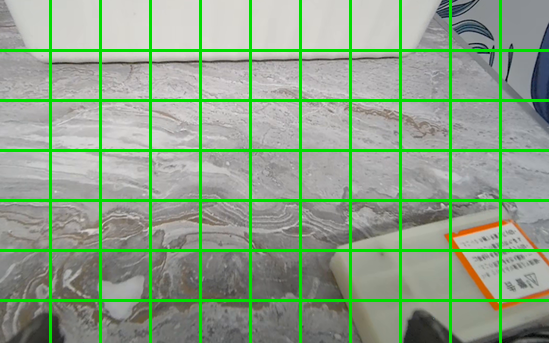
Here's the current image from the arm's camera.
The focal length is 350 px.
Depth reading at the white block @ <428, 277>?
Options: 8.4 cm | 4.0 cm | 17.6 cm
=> 17.6 cm
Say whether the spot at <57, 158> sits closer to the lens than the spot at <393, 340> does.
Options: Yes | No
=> No
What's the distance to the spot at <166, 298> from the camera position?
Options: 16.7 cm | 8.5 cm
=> 16.7 cm
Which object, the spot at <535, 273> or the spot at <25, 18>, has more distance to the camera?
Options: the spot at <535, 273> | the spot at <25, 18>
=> the spot at <25, 18>
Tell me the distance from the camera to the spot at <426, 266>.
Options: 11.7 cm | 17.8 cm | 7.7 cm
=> 17.8 cm
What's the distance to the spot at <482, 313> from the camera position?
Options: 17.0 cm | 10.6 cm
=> 17.0 cm
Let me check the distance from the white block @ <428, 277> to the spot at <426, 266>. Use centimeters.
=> 0.5 cm.
